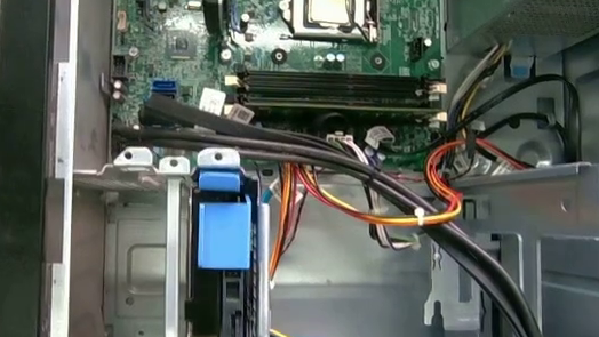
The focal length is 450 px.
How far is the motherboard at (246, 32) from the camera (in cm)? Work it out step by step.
Real span ≈ 24.5 cm
Opposite edges: (113, 32), (441, 32)
Span in the image = 441 - 113 = 328 px
Distance from the camera = focal length * real span / span in the image = 450 * 24.5 / 328 = 33.6 cm
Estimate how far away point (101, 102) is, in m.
0.289
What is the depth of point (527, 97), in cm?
35.5
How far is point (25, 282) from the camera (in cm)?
15.9
